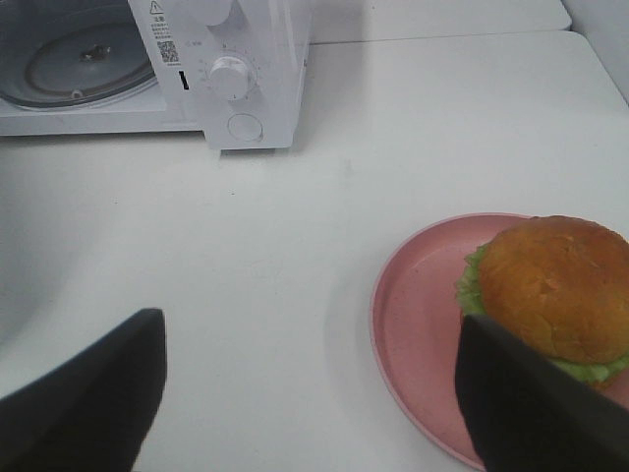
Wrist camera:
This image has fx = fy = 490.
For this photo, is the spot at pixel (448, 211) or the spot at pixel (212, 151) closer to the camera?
the spot at pixel (448, 211)
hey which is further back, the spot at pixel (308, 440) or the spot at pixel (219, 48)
the spot at pixel (219, 48)
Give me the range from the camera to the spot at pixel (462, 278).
345 mm
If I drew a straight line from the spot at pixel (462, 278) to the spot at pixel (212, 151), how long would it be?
323 mm
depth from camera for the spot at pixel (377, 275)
423 mm
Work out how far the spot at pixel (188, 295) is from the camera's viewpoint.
428 mm
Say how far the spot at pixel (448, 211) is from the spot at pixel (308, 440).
238 mm
